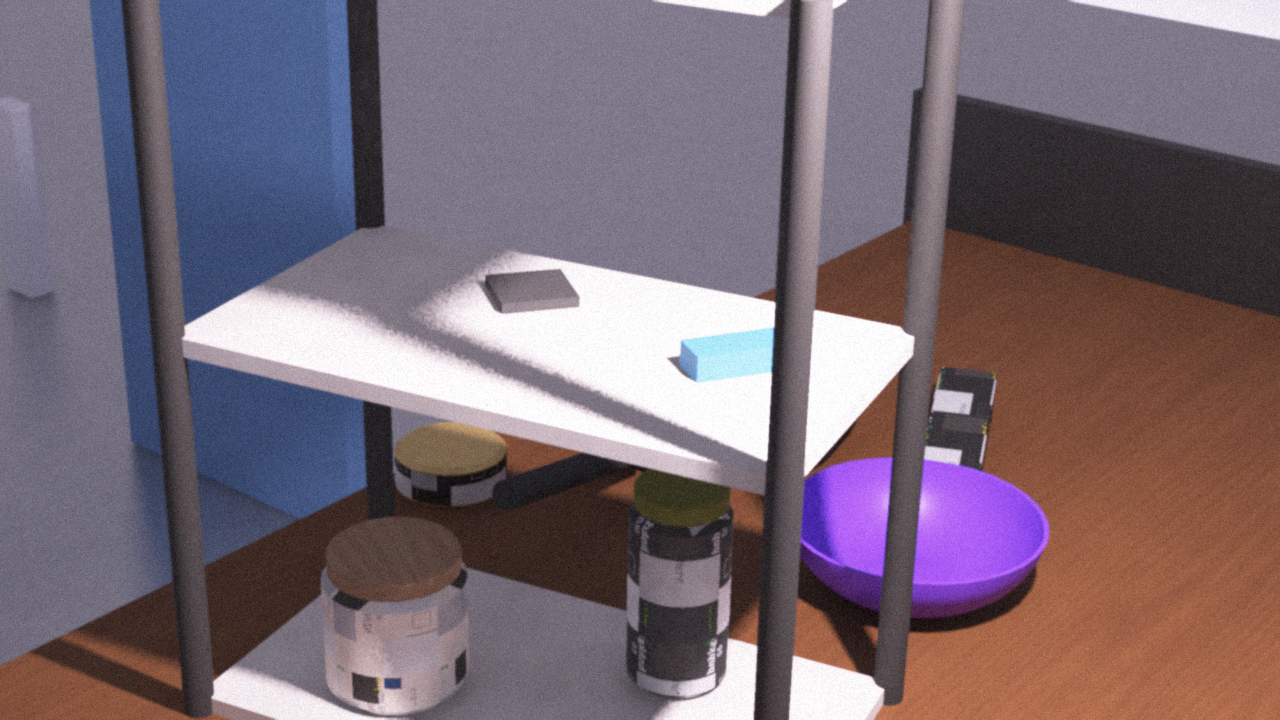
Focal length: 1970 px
Estimate the camera's range to the bowl at pixel x=950, y=537. Answer in centimetres. A rough figure will do. Spell it out.

One hundred forty-two centimetres.

What depth does the camera see the spot at pixel x=1030, y=18 at? Answer in centimetres. A rough figure will do. Spell it out.

Five hundred eighty-three centimetres.

Distance from camera: which is greater, the box at pixel x=961, y=417 or the jar at pixel x=395, y=615?

The box.

Which is nearer to the camera, would you say: the spot at pixel x=487, y=636 or the spot at pixel x=476, y=129?

The spot at pixel x=487, y=636.

what depth is the spot at pixel x=1069, y=434 at
Answer in centimetres. A rough figure will do. Spell it out.

One hundred sixty-one centimetres.

What depth does the camera see the spot at pixel x=143, y=237 at? Answer in centimetres. A rough figure will do. Spell it out.

One hundred nine centimetres.

